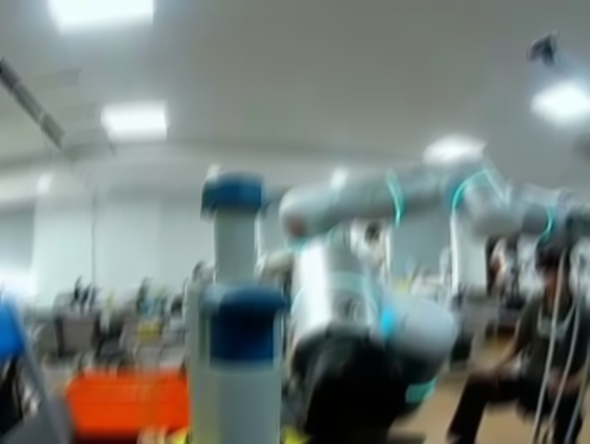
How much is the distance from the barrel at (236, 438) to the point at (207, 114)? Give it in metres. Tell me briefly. Roughly 3.5 m in a straight line.
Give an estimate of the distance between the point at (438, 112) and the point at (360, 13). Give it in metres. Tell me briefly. Roughly 1.7 m in a straight line.
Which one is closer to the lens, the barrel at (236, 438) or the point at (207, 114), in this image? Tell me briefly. The barrel at (236, 438) sits closer.
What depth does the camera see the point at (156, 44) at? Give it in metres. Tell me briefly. The camera is 2.1 m from the point at (156, 44).
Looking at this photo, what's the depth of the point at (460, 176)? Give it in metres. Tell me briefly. That's 0.7 m.
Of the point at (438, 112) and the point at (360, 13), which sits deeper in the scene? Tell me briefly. the point at (438, 112)
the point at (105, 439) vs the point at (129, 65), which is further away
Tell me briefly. The point at (129, 65) is further away.
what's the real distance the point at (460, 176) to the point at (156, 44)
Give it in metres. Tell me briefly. It comes to 2.2 m.
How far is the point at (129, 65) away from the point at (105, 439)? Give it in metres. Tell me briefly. The distance is about 2.5 m.
